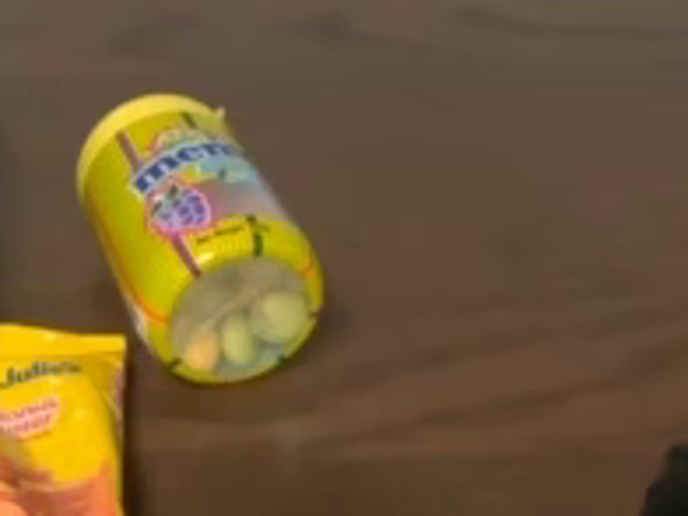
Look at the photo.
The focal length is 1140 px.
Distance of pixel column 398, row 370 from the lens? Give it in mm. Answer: I'd say 364mm.
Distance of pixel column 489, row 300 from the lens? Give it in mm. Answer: I'd say 394mm.
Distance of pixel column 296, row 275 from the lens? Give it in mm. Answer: I'd say 331mm.
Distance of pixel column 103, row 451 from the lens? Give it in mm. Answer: I'd say 293mm.
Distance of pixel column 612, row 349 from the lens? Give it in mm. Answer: I'd say 381mm.
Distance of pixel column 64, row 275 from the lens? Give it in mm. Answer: I'd say 383mm.
